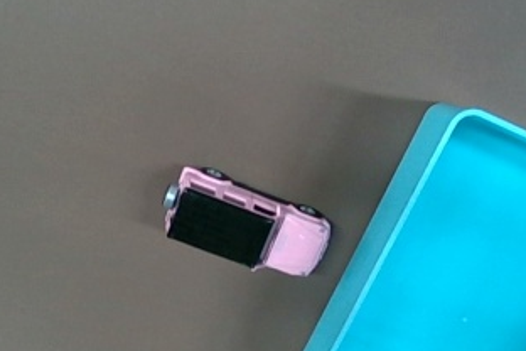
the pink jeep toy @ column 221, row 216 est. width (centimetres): 5.6
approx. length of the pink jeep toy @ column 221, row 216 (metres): 0.129
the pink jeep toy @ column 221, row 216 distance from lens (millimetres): 481
